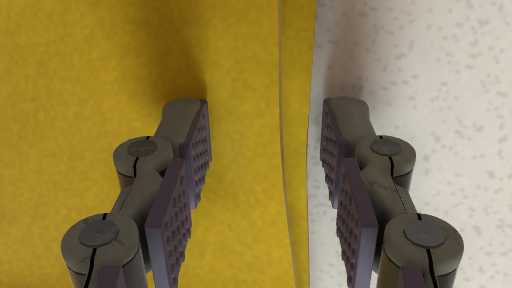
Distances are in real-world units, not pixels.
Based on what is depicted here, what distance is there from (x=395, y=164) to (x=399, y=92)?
1.71 inches

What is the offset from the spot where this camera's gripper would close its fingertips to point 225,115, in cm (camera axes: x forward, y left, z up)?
(1.4, 1.2, 1.4)

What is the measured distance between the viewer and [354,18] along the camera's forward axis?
14.9 centimetres

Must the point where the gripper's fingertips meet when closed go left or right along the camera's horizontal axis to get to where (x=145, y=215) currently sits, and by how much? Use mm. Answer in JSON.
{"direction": "left", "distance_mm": 27}

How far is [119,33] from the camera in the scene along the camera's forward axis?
0.503 ft

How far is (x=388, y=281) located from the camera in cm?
9.6

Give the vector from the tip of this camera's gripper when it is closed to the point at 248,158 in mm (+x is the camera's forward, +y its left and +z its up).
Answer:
(15, 5, 0)

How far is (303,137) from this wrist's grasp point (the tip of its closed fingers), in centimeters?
2.1

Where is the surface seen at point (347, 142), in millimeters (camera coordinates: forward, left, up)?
(126, -24, 0)

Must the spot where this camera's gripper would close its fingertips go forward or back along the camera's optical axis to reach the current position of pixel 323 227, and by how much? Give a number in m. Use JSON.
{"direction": "forward", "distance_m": 0.028}

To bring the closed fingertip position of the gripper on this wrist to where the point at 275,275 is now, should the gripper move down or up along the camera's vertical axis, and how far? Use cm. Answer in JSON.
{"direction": "down", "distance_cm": 4.0}

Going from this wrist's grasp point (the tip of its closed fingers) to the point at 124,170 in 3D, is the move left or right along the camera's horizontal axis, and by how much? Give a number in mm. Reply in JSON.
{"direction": "left", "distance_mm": 34}

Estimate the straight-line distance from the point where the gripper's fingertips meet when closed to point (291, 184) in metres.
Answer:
0.024

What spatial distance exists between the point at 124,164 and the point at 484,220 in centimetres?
11.5

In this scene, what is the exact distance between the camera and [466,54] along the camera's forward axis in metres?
0.146

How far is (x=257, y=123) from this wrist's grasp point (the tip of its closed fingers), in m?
0.016

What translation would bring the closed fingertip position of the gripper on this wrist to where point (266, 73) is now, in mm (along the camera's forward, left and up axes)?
(7, -1, 26)

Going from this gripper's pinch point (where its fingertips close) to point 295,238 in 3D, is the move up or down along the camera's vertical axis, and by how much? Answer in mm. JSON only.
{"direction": "down", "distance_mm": 28}

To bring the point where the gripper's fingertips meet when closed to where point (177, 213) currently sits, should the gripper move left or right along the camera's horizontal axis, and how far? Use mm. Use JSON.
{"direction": "left", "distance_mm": 20}
